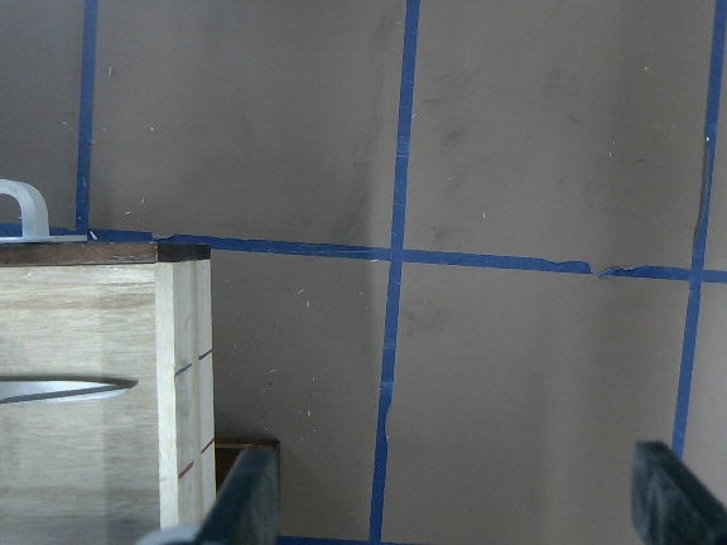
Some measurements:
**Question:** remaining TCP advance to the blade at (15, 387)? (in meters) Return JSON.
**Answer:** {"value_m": 0.175}

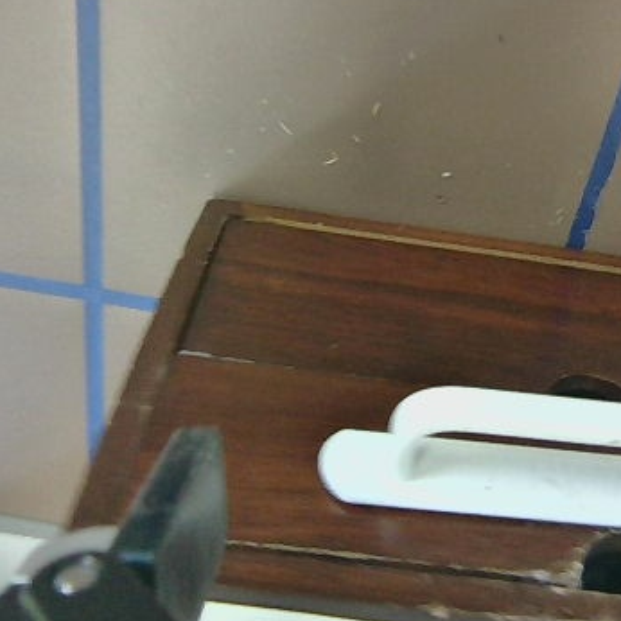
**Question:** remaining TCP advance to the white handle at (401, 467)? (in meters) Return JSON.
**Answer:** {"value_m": 0.096}

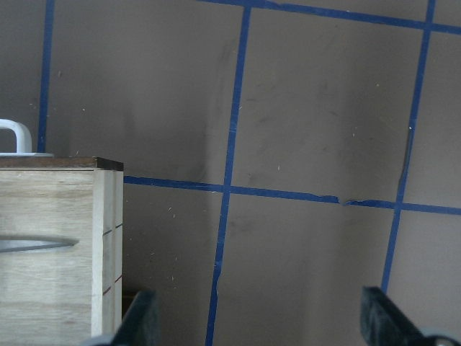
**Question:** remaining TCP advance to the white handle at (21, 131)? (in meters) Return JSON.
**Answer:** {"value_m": 0.144}

